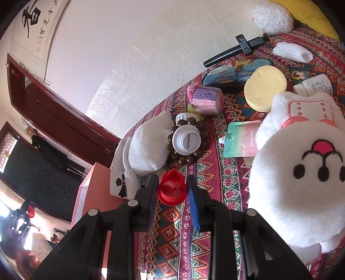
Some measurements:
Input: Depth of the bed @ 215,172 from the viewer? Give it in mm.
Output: 222 millimeters
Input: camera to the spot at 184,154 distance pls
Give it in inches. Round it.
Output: 11 inches
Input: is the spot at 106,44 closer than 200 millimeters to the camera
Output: no
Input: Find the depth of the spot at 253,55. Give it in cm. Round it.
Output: 30 centimeters
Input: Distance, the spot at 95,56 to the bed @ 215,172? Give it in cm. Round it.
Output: 77 centimeters
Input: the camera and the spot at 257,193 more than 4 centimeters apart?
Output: yes
